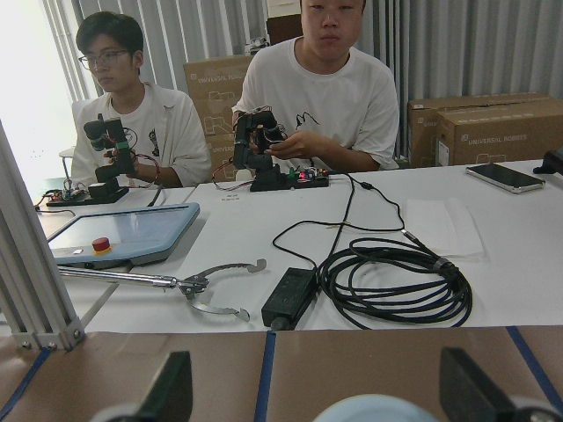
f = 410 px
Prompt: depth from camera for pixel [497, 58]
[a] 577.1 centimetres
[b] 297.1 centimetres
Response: [b]

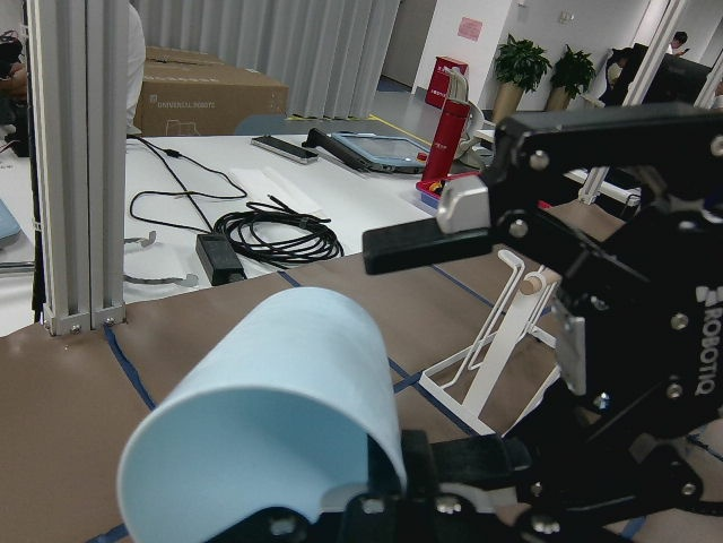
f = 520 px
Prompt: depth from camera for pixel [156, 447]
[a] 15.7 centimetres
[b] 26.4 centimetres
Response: [a]

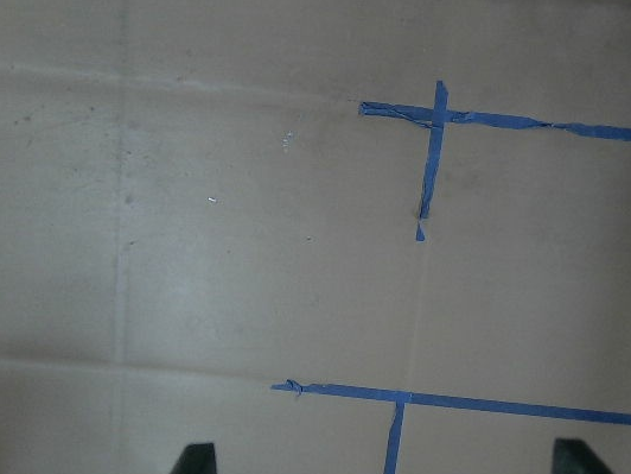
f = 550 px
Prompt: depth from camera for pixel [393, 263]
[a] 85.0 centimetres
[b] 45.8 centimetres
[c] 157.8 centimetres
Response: [b]

